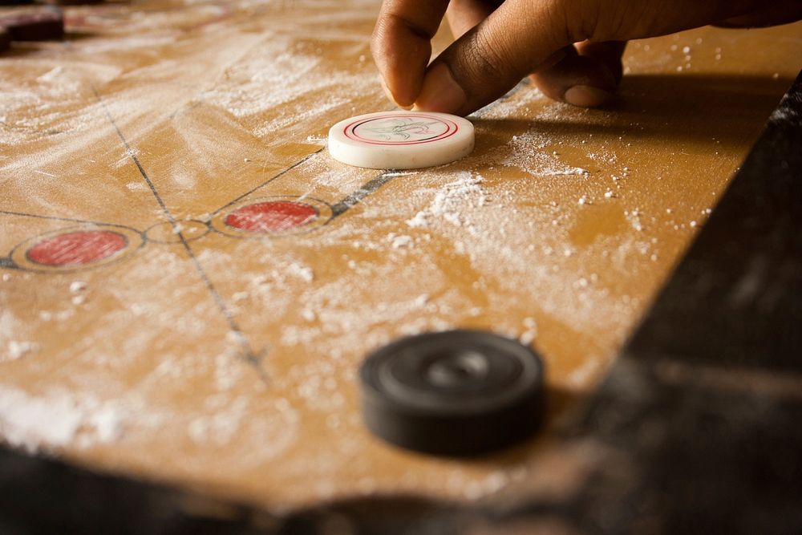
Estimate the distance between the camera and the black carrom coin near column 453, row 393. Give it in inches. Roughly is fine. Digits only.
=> 8
